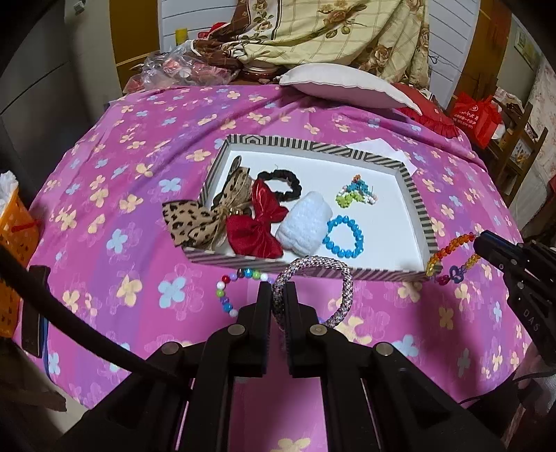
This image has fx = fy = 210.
How wide is the white fluffy scrunchie from the gripper's point of view (centimeters)? Digits only.
Answer: 4.8
Measure the striped tray @ (201, 256) to the red bow @ (250, 237), straight line. (in centimeters) Digits only.
Answer: 5.9
What's the length of the vector from the white fluffy scrunchie @ (304, 228) to the cloth @ (120, 273) (centimeters)? Digits only.
Answer: 24.4
